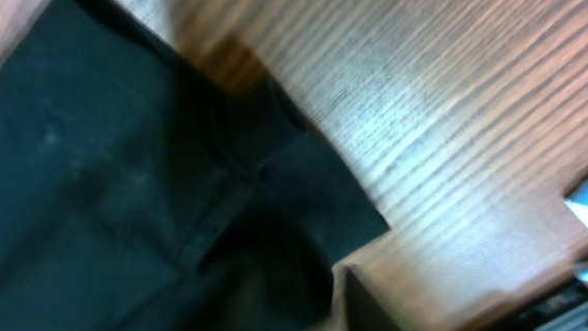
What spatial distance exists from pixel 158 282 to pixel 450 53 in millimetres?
181

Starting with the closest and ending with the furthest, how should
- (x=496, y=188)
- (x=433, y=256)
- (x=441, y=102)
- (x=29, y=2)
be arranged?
(x=29, y=2) → (x=441, y=102) → (x=496, y=188) → (x=433, y=256)

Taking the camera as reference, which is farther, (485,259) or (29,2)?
(485,259)

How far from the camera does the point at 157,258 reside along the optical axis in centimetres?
17.1

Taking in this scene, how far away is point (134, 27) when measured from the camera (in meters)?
0.118

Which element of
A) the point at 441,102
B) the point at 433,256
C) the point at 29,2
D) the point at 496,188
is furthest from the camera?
the point at 433,256

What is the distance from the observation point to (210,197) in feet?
0.521

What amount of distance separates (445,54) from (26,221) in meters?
0.199

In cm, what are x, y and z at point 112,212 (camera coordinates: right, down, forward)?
(-8.4, 2.2, 15.5)

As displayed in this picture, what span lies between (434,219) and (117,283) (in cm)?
17.9

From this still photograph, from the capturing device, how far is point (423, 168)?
6.80 inches

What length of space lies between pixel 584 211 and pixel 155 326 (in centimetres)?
26.9

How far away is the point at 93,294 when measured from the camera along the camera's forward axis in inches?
7.09

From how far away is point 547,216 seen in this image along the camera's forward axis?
20.7 cm

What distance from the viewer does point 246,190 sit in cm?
15.9

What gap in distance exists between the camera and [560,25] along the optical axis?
13.8 cm

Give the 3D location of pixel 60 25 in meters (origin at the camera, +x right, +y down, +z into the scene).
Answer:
(-0.081, -0.049, 0.114)

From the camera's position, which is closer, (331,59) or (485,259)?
(331,59)

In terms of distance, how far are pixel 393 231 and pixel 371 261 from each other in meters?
0.026

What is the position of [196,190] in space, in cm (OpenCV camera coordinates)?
(-4.5, 1.1, 15.6)

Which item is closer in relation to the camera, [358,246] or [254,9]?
[254,9]

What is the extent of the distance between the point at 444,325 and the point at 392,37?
0.234 m

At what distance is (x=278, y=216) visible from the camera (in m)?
0.170
